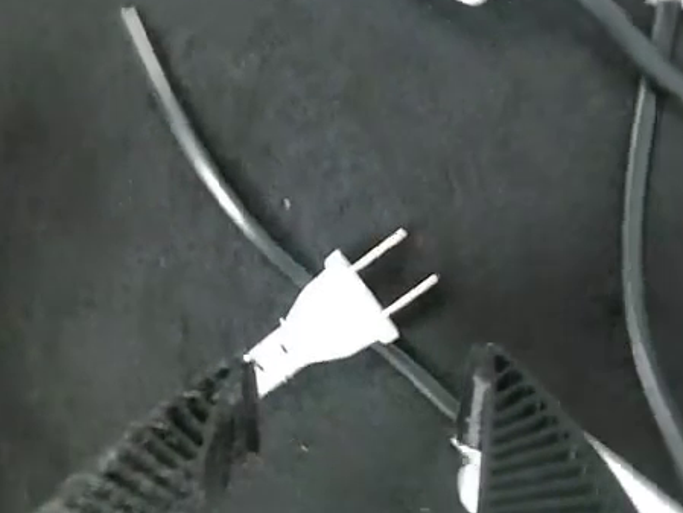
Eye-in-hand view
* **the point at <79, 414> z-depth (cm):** 18
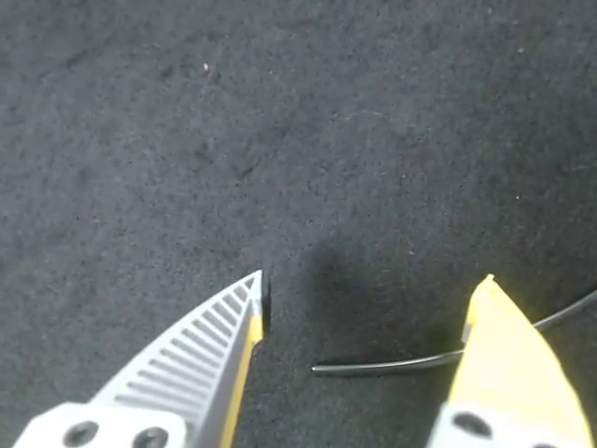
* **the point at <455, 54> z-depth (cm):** 14
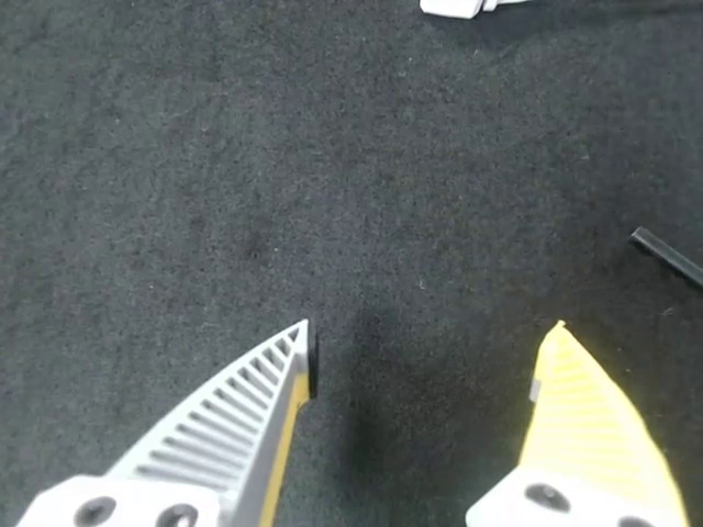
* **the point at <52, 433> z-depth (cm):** 15
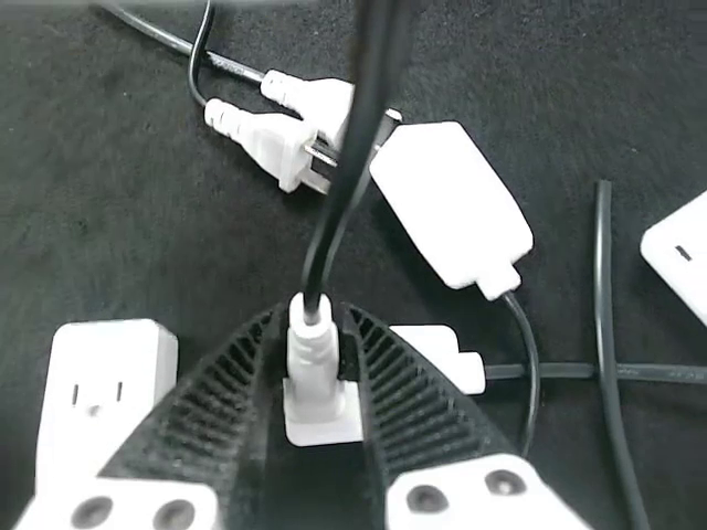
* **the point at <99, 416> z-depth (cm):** 13
